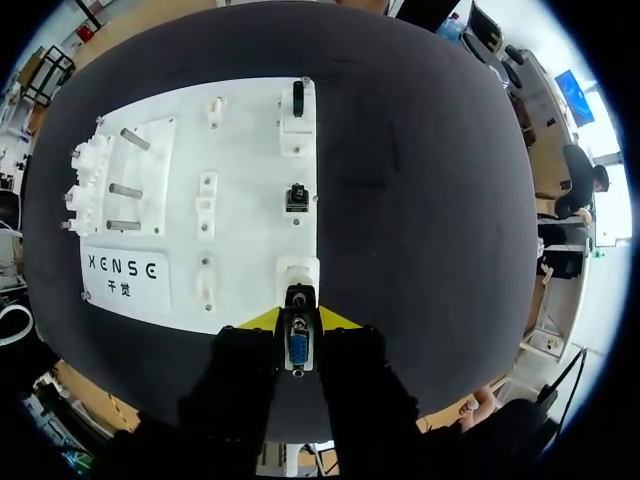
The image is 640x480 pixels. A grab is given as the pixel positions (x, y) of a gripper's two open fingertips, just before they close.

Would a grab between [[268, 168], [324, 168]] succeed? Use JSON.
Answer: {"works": false, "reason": "misses"}

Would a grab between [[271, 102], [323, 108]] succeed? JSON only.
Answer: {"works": true}

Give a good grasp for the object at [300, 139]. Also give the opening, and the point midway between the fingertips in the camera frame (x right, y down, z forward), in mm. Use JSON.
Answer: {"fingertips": [[275, 125], [321, 97]], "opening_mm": 49, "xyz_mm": [-7, -100, 151]}

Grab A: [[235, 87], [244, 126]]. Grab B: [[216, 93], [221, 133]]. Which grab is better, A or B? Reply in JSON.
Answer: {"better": "B", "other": "misses"}

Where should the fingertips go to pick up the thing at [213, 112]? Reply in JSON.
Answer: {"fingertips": [[200, 115], [233, 111]]}

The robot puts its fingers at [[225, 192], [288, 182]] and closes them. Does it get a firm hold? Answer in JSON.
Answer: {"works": false, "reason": "finger_hits_object"}

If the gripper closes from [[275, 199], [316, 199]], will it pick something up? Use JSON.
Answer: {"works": true}

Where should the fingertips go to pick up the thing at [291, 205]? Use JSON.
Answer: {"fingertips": [[271, 195], [321, 209]]}

